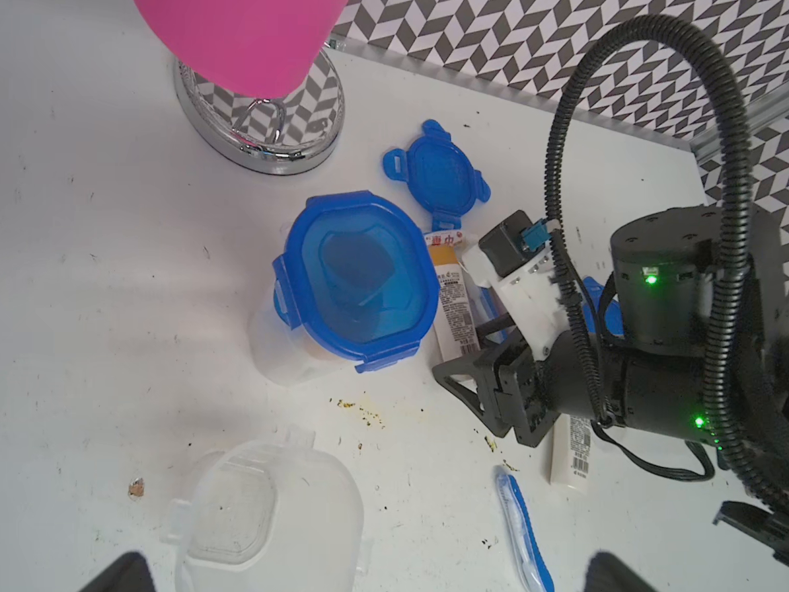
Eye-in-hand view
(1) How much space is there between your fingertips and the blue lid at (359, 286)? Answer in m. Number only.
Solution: 0.152
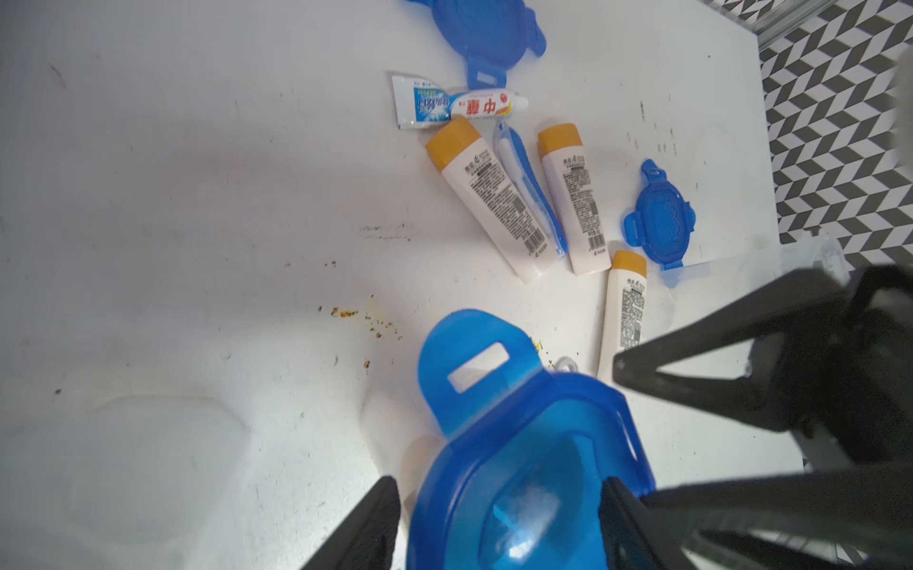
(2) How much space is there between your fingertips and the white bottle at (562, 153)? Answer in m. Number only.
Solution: 0.250
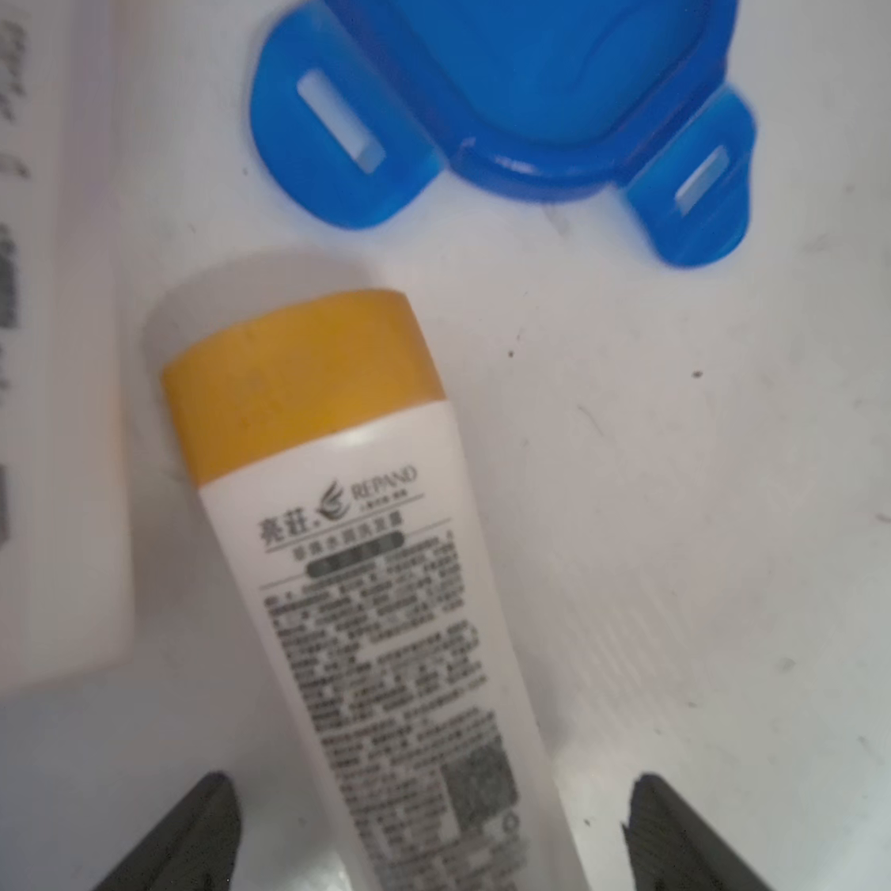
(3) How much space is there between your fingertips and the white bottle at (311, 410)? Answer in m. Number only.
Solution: 0.065
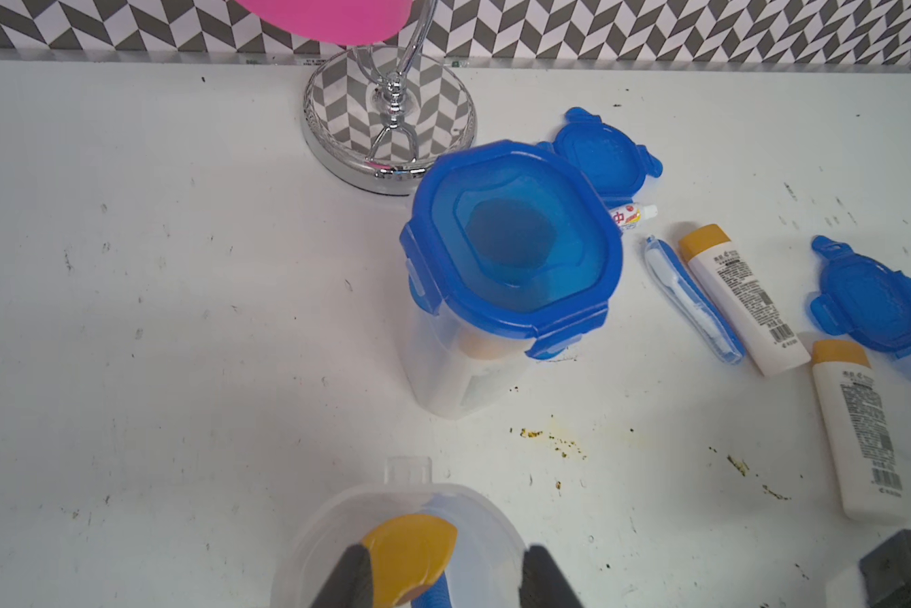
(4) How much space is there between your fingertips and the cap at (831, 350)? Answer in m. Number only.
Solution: 0.383
